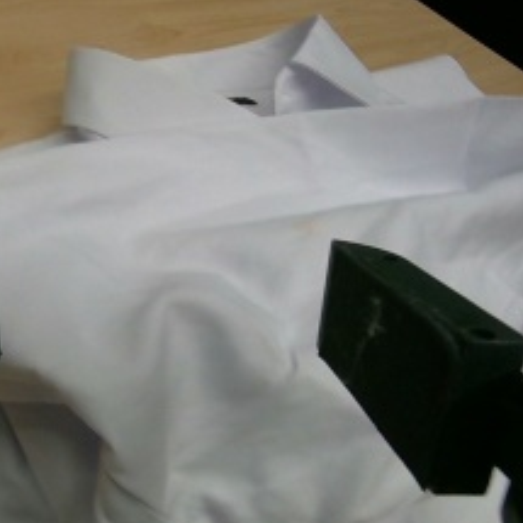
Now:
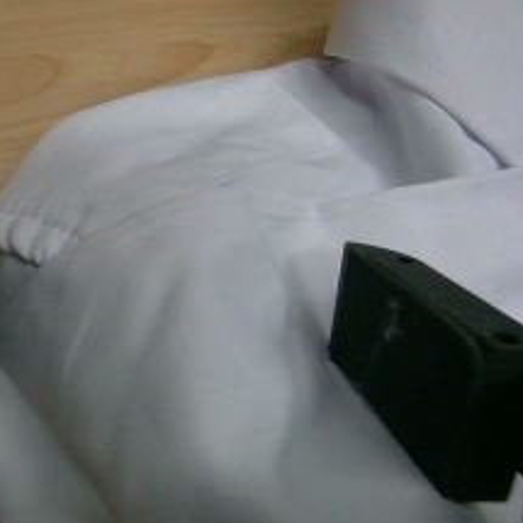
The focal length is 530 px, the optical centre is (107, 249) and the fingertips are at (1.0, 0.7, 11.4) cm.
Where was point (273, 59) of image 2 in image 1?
[44, 133]
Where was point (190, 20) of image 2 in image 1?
out of view
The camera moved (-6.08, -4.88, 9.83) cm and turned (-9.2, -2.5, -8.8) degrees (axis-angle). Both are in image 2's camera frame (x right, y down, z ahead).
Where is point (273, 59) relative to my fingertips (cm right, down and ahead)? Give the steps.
Match in image 1: (44, 133)
Lens distortion: small
Without the rotation = (44, 133) rotated by (9.2, 2.5, 8.8) degrees = (91, 34)
Parallax in x = 91 - 273 = -182 px
Pixels from centre = 91 - 107 = -16 px
Depth = (focal length * move right - pixels from centre * move ahead) / parallax = (530 * (-6.08) - (-16) * 9.83) / (-182) = (-3222.4 - (-157.28)) / (-182) = -3065.12 / (-182) = 16.8 cm
Right of the camera = (x - centre x) * depth / focal length = (273 - 107) * 16.8 / 530 = 5.3 cm
Down from the camera = (y - centre y) * depth / focal length = (59 - 249) * 16.8 / 530 = -6.0 cm
Offset = (right, down, depth) - fingertips = (5.3, -6.0, 16.8) - (1.0, 0.7, 11.4) = (4.3, -6.7, 5.4) cm
Would the fingertips close on that exact spot? no
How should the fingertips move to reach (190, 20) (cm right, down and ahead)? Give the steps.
Match in image 1: out of view, so can't triangulate
Depth: about 16.7 cm
Right of the camera = (x - centre x) * depth / focal length = (190 - 107) * 16.7 / 530 = 2.6 cm
Down from the camera = (y - centre y) * depth / focal length = (20 - 249) * 16.7 / 530 = -7.2 cm
Offset = (right, down, depth) - fingertips = (2.6, -7.2, 16.7) - (1.0, 0.7, 11.4) = (1.6, -7.9, 5.3) cm
Would the fingertips close on that exact spot? no
